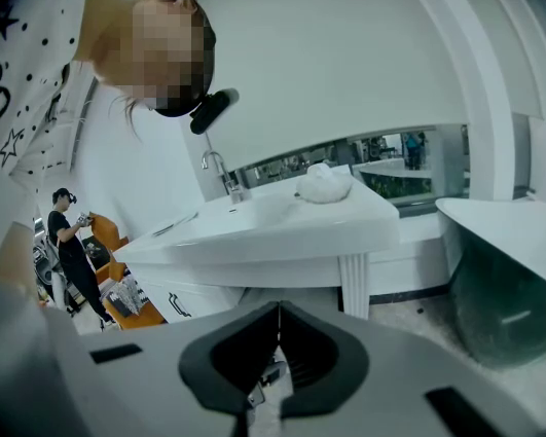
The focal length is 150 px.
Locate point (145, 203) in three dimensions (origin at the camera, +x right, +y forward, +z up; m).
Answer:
(-1.069, 1.100, 0.132)

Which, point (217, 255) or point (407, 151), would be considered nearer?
point (217, 255)

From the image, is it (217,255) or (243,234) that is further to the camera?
(217,255)

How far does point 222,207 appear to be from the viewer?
775 millimetres

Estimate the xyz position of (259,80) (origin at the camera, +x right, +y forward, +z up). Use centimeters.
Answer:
(-8.1, 68.0, 74.6)

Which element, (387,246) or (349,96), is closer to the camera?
(387,246)

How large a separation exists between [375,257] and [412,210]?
1.491 ft

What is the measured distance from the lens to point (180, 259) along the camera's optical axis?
29.5 centimetres

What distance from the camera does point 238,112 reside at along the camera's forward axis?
2.583 feet

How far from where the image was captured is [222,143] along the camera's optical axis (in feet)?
2.920

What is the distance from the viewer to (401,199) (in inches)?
39.22

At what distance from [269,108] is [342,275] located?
33.66 inches

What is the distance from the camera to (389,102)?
52.7cm

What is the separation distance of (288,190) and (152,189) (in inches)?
41.18

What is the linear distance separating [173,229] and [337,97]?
1031 mm

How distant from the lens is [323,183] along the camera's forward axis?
1.122 feet

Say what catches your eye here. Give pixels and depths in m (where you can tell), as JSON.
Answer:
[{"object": "person", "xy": [71, 251]}, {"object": "white sink counter", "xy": [259, 229], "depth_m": 0.214}, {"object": "bathtub", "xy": [528, 265]}, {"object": "faucet", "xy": [235, 193], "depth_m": 0.703}]

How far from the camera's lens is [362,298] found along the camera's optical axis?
0.758 feet
